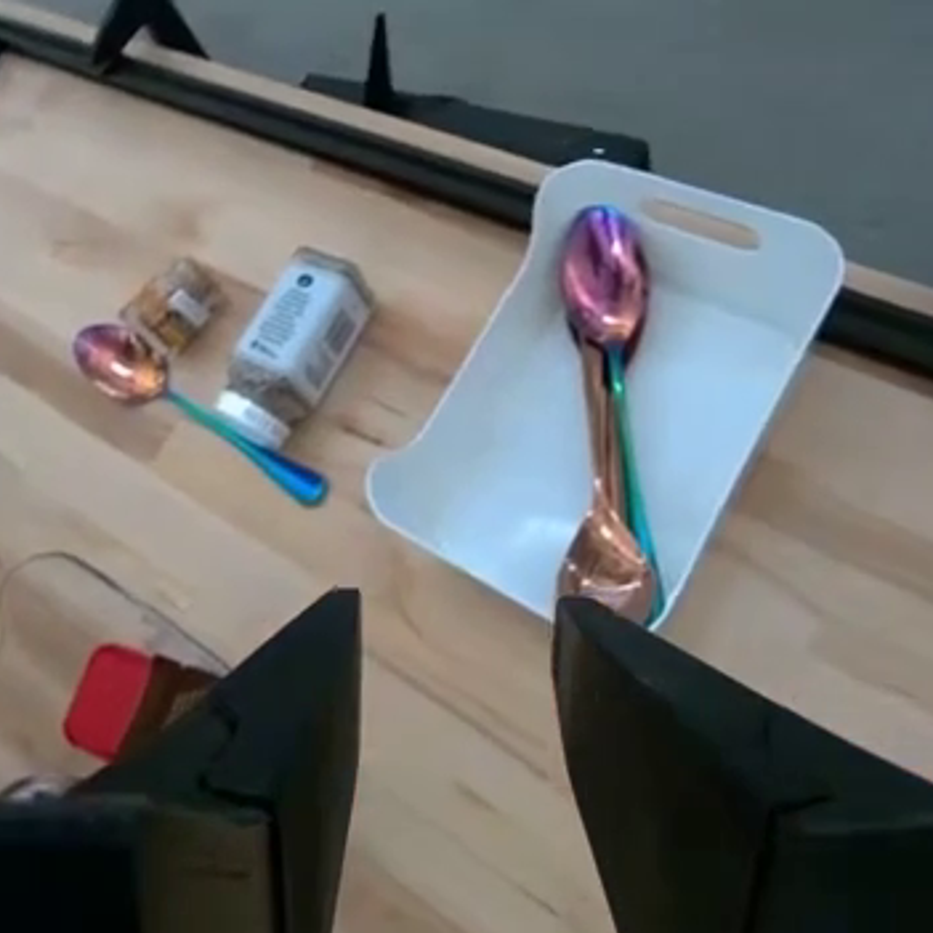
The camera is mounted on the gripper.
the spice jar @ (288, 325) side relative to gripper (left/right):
Left.
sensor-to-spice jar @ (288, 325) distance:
47.1 centimeters.
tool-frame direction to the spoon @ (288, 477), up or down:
Down.
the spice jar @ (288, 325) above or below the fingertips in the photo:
Above.
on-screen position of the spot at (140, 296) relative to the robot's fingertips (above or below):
Above.
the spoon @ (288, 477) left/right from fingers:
6.3 centimeters left.
